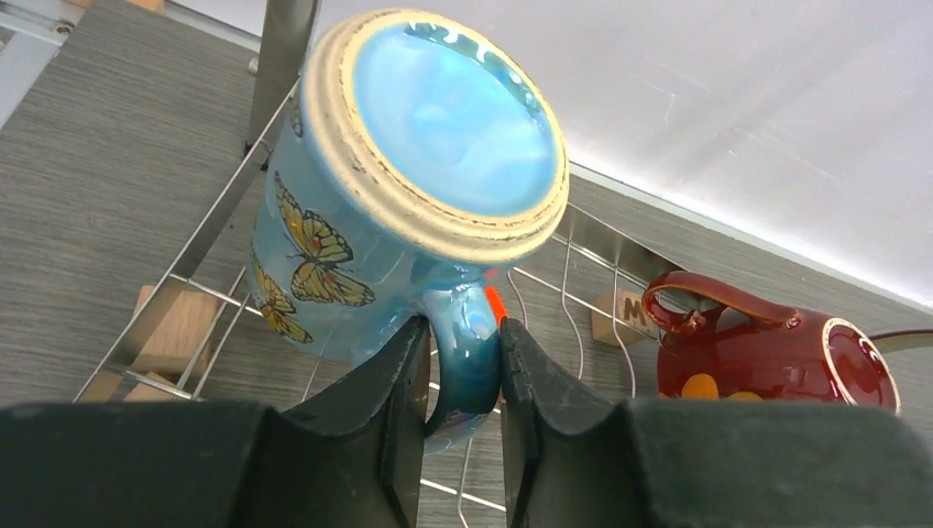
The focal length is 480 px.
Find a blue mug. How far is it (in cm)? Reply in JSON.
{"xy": [419, 178], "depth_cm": 10.7}
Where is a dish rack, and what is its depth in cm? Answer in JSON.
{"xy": [588, 237], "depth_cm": 29.6}
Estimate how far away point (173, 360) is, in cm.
19.7
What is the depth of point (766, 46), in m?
0.341
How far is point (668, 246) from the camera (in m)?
0.433
